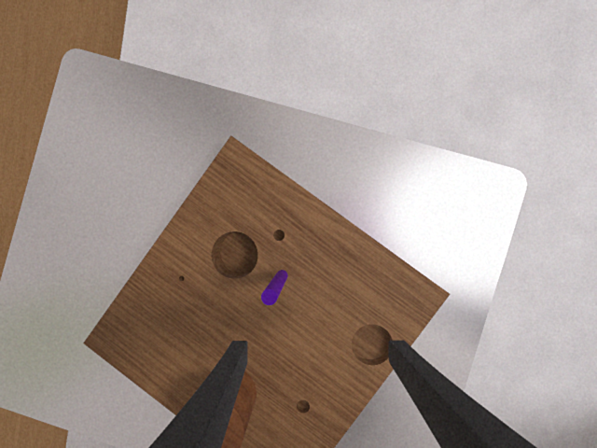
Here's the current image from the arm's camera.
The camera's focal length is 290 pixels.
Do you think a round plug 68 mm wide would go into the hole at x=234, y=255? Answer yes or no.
No
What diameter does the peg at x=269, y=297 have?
9 mm
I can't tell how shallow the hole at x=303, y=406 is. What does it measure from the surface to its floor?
6 mm
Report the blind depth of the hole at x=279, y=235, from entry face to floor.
8 mm
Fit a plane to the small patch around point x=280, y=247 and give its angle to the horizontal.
0°
